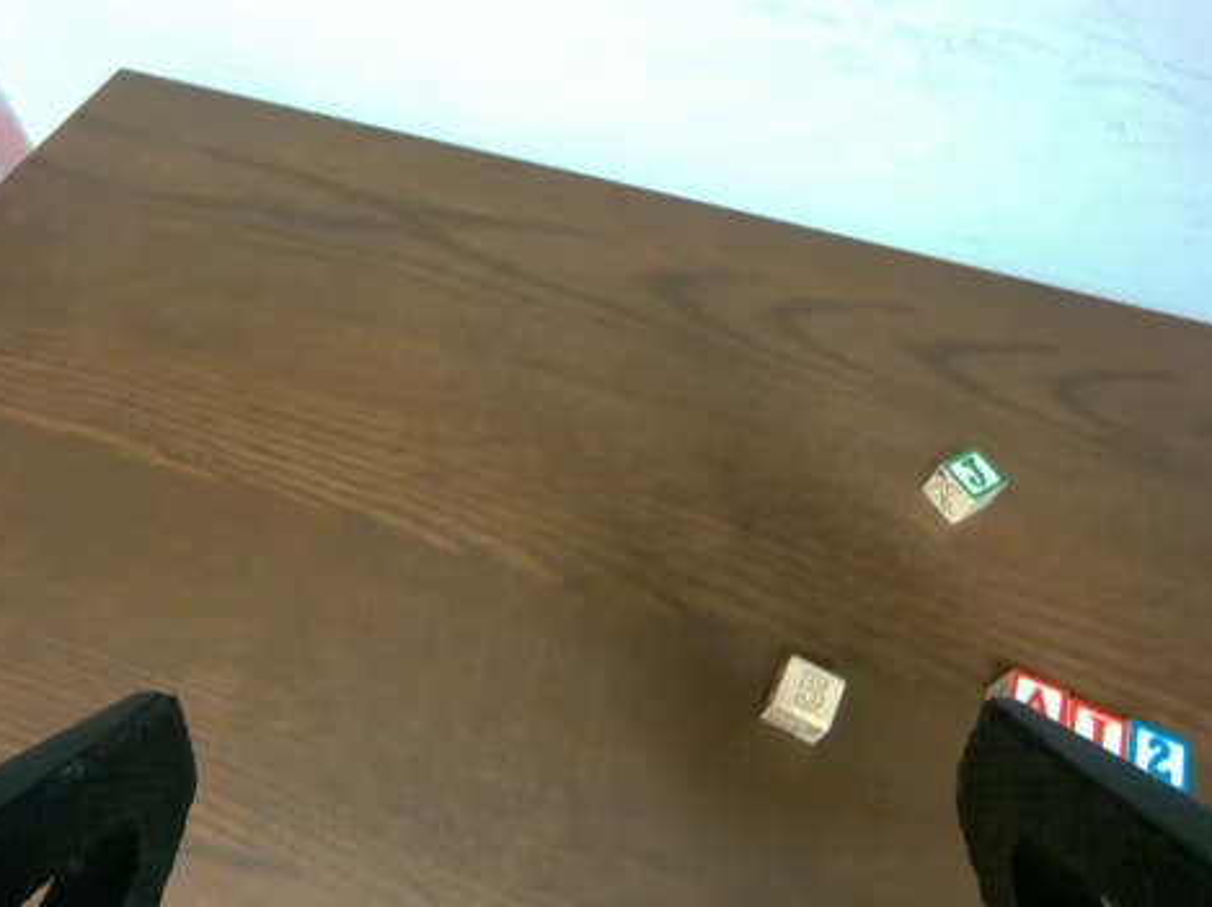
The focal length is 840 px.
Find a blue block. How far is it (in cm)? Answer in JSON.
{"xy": [1159, 740], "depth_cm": 42.1}
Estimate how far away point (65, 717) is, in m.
0.430
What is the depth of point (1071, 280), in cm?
66.8
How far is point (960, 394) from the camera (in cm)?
57.8
